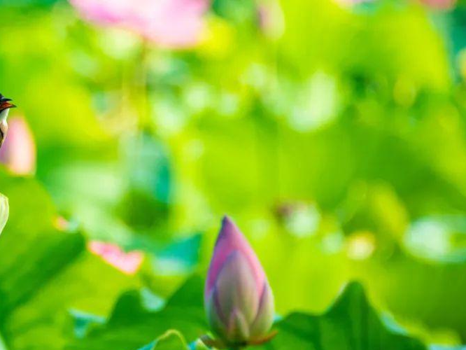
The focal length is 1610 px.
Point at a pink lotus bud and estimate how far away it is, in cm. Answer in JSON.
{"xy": [237, 291], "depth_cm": 180.0}
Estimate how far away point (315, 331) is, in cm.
220.8
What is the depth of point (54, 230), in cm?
249.8
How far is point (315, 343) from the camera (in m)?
2.22
